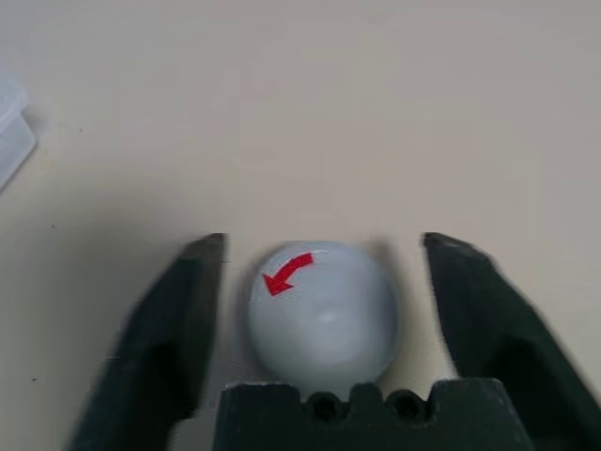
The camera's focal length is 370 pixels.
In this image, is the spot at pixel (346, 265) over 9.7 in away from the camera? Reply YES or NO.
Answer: NO
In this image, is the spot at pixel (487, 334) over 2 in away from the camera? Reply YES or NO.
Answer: YES
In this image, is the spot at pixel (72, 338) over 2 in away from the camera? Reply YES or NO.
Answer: YES
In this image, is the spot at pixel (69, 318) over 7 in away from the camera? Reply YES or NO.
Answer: NO
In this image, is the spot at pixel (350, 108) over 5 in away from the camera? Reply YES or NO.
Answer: YES
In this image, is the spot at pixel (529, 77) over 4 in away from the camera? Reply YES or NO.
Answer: YES
